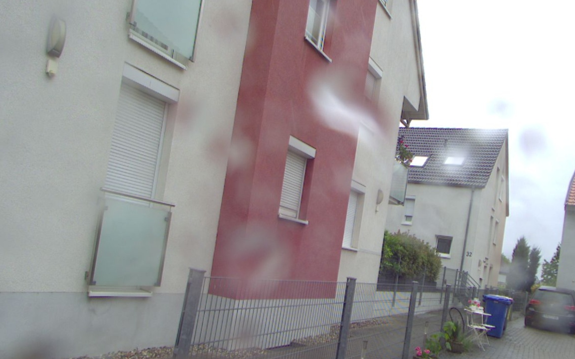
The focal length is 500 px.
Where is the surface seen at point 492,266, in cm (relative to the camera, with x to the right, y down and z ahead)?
(1275, 517, 2947)

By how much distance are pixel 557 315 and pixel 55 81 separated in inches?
646

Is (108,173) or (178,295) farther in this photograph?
(178,295)

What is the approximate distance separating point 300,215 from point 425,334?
2.89 m

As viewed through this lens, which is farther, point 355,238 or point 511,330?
point 511,330

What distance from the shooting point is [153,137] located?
21.5 feet

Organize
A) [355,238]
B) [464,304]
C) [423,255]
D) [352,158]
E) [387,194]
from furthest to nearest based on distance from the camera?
1. [423,255]
2. [387,194]
3. [355,238]
4. [464,304]
5. [352,158]

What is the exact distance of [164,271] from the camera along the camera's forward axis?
21.3 feet

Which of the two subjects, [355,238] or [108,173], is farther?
[355,238]

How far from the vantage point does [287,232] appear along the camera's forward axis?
8.07 metres

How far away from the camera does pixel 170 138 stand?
263 inches

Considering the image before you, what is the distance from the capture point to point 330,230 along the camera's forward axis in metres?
9.42

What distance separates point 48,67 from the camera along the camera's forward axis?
519 centimetres

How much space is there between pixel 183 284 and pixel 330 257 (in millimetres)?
3490

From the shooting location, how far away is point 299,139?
8.27 metres

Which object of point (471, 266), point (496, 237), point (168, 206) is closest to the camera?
point (168, 206)

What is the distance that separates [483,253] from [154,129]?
23737 mm

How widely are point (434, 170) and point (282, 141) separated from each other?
20357mm

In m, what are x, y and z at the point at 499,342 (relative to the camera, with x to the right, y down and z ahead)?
(5.42, 3.97, 11.91)

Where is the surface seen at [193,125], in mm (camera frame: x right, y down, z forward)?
(-1250, -688, 6907)

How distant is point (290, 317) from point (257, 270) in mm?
1440

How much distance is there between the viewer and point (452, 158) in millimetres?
27665

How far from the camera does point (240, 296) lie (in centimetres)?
710
